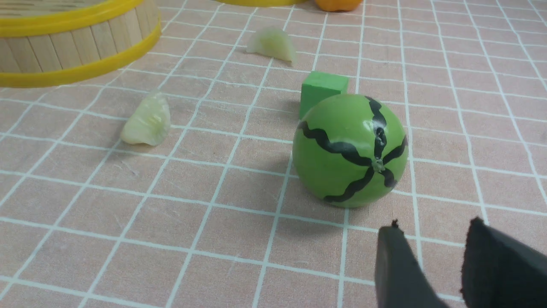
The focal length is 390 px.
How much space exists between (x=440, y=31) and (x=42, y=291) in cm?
49.5

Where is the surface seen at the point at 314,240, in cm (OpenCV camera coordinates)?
(2.2, 5.3, 25.9)

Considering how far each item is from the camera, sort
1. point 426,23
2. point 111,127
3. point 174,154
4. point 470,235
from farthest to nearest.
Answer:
point 426,23, point 111,127, point 174,154, point 470,235

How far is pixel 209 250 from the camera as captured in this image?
0.824ft

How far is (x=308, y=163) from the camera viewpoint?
0.810 ft

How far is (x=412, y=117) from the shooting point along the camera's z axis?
36.0cm

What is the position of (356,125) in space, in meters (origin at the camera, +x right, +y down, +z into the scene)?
(0.045, -0.021, 0.233)

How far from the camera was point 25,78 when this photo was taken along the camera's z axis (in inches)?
14.66

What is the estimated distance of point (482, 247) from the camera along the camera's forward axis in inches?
3.84

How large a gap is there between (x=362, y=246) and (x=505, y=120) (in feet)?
0.677

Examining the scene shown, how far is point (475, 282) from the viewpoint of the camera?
10.3 cm

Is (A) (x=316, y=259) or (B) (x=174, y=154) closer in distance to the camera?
(A) (x=316, y=259)

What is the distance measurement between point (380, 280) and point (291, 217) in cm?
18.1

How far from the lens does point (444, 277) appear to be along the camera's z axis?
0.240m

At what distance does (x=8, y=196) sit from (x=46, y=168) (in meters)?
0.033

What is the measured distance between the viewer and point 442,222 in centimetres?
27.2

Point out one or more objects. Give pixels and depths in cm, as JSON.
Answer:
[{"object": "green dumpling", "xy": [147, 122], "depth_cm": 32.1}]

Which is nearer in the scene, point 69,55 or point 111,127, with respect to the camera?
point 111,127
